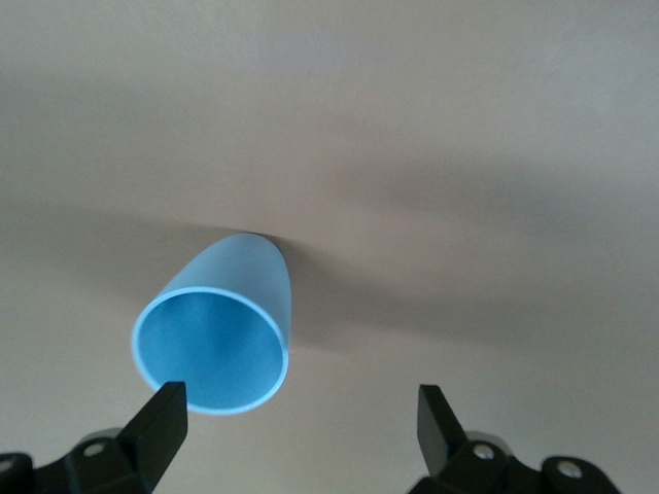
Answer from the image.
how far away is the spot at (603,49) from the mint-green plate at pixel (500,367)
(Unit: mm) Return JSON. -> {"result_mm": null}
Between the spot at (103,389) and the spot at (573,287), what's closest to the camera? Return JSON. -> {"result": "spot at (573,287)"}
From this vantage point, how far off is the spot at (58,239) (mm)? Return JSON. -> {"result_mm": 292}
